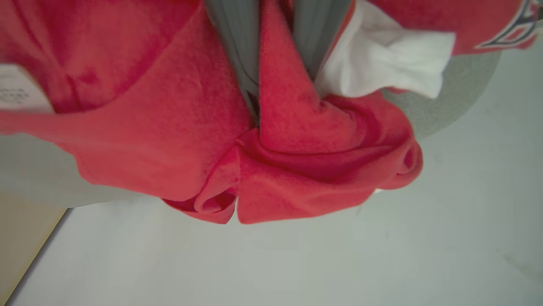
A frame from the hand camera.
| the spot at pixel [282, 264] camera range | 29.6cm |
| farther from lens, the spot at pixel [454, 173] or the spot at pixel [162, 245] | The spot at pixel [162, 245] |
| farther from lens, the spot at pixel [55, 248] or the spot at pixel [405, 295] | The spot at pixel [55, 248] |
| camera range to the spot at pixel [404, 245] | 24.8cm |
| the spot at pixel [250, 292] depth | 29.0cm |
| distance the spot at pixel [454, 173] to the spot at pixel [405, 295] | 16.7cm |
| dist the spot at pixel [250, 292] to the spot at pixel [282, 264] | 5.8cm |
